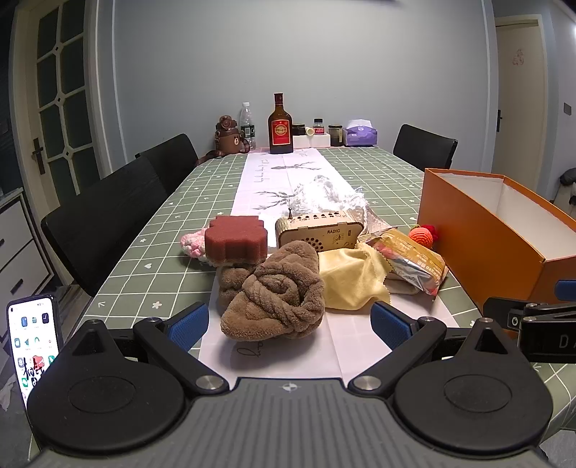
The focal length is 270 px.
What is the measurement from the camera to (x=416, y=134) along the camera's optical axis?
94.4 centimetres

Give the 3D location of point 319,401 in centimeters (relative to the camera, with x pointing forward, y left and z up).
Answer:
(5.4, -0.7, -3.7)

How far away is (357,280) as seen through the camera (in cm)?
30.7

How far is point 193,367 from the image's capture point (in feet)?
0.221

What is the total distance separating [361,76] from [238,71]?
0.577 meters

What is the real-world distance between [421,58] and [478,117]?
0.516 m

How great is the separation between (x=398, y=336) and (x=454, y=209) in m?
0.311

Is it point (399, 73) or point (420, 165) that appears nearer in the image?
point (420, 165)

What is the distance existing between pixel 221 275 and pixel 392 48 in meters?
1.341

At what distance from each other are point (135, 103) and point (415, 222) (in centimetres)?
130.1

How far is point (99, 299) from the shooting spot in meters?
0.326

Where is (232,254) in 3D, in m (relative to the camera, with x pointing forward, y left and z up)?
(0.301, 0.065, -0.016)

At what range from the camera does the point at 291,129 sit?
1.035m

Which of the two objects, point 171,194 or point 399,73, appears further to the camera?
point 399,73

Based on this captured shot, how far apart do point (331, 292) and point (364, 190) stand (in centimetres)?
42.6

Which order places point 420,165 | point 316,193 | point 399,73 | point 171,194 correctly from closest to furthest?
point 316,193, point 171,194, point 420,165, point 399,73

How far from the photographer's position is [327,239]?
35.0 cm

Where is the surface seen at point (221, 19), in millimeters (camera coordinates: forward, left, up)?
(884, 307, 1004)

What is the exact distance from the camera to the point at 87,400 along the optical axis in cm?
4.1

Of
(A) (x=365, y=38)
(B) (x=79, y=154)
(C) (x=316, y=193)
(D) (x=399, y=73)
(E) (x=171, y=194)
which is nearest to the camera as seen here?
(C) (x=316, y=193)

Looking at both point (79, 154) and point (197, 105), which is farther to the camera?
point (79, 154)

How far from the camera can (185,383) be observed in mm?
62

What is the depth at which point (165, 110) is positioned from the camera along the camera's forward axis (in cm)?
107.0
